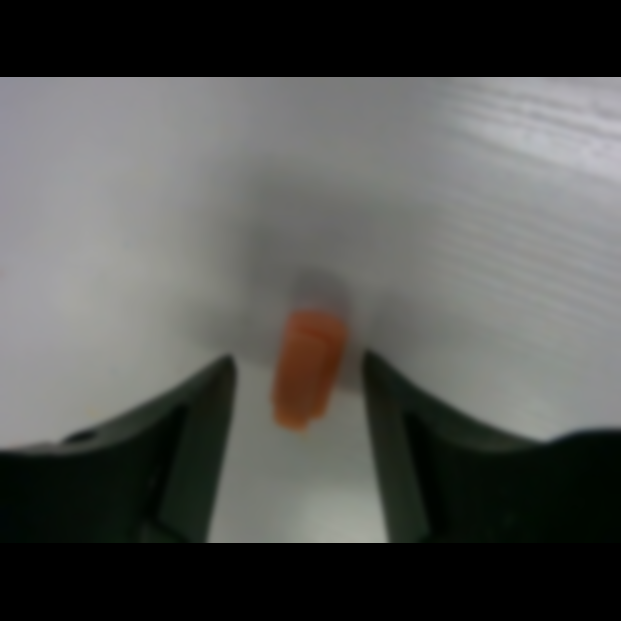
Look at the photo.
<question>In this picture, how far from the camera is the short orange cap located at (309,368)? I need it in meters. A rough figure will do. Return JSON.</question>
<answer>{"estimate_m": 0.14}</answer>
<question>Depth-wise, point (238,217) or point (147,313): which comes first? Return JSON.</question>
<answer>{"estimate": "point (238,217)"}</answer>
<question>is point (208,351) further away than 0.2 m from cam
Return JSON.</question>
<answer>{"estimate": false}</answer>
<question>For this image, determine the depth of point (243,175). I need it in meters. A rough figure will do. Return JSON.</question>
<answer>{"estimate_m": 0.14}</answer>
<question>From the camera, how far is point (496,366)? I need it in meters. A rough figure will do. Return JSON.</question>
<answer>{"estimate_m": 0.14}</answer>
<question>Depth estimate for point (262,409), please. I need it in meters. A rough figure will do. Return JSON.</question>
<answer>{"estimate_m": 0.17}</answer>
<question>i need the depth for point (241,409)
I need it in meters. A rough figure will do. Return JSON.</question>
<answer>{"estimate_m": 0.17}</answer>
